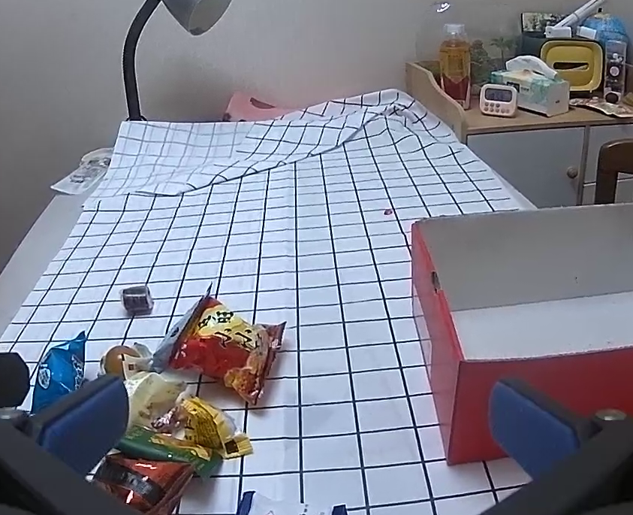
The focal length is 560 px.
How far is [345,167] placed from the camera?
3.161 feet

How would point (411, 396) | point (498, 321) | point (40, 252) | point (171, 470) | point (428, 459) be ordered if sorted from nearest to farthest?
point (171, 470)
point (428, 459)
point (411, 396)
point (498, 321)
point (40, 252)

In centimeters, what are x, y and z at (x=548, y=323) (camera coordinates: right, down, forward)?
(23.7, 6.8, 53.7)

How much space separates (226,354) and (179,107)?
93.8cm

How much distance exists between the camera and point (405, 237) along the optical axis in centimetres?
72.9

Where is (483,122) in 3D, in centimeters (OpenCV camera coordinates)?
(33.1, -26.5, 105.2)

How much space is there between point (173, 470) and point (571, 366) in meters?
0.282

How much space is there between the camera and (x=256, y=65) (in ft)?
4.084

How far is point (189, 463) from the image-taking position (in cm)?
37.4

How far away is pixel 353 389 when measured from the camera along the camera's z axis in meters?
0.490

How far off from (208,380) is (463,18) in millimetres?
1007

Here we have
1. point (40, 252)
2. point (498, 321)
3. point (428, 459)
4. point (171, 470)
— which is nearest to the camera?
point (171, 470)

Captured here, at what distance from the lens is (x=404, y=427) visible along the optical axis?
444mm

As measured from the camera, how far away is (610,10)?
1260 mm

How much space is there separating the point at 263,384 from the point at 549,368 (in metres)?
0.239

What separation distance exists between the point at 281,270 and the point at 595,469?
24.29 inches

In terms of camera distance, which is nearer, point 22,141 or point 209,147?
point 209,147

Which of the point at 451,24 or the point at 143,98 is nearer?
the point at 451,24

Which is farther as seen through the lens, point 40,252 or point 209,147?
point 209,147

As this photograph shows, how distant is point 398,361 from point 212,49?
3.130 feet

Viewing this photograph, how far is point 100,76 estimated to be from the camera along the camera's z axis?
119.0 centimetres

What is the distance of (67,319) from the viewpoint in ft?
2.020

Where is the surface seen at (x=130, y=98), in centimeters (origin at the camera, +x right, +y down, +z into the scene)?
(-38.4, -32.8, 107.8)
